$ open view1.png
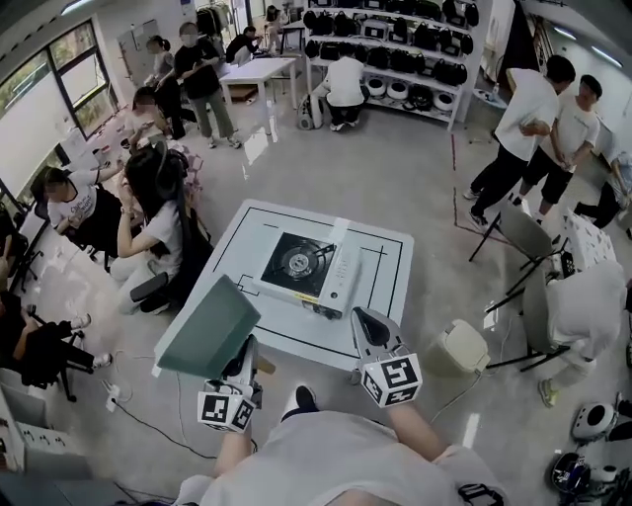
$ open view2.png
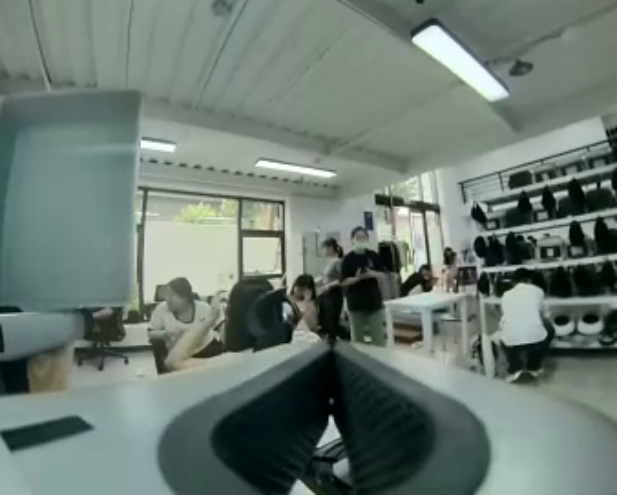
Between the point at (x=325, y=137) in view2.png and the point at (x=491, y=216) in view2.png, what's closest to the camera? point at (x=491, y=216) in view2.png
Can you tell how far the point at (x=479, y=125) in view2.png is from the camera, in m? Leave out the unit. 2.97
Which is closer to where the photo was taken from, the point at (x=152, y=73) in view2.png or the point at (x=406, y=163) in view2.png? point at (x=152, y=73) in view2.png
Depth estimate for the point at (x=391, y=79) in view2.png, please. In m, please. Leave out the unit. 2.19
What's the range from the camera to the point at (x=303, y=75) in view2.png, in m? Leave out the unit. 2.19
